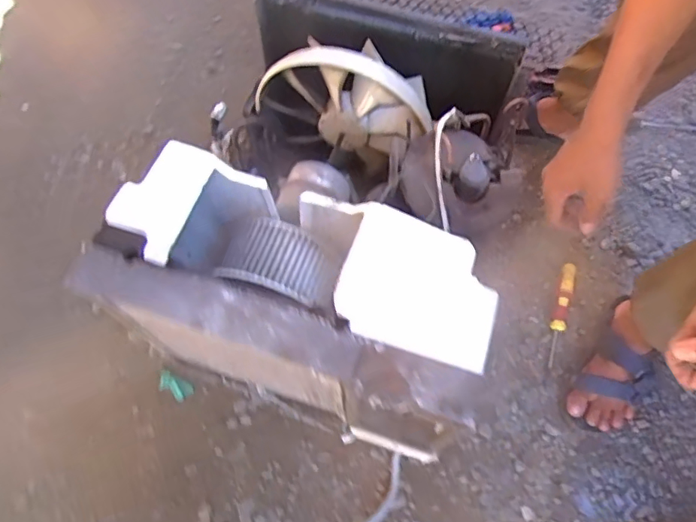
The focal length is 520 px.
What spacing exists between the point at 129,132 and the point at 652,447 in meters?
1.092

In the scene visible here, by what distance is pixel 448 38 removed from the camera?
2.429 ft

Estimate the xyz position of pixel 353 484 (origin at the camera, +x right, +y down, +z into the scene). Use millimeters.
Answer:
(8, 331, 774)

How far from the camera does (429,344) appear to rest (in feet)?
1.732

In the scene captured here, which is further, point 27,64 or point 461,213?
point 27,64

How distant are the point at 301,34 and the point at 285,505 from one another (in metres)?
0.681

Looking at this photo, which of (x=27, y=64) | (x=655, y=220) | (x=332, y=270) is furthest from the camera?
(x=27, y=64)

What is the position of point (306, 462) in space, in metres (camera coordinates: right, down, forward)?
(-0.063, 0.302, 0.786)

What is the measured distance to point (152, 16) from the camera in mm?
1184

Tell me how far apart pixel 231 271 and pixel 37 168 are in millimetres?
630

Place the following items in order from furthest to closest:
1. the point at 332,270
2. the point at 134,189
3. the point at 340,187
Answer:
the point at 340,187 → the point at 332,270 → the point at 134,189

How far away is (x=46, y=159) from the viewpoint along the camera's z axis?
3.363ft

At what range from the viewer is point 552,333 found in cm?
87.0

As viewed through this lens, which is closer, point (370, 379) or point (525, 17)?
point (370, 379)

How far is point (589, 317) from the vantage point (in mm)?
876

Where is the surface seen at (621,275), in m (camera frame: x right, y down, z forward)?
(0.483, 0.026, 0.924)

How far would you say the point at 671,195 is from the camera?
1003mm

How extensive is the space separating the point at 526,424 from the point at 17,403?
2.574ft

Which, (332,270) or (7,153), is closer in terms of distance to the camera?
(332,270)

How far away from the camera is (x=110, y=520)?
755mm

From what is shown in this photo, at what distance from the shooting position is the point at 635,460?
79.3 centimetres

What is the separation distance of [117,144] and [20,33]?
410 millimetres

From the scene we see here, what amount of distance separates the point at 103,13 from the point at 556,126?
100.3cm
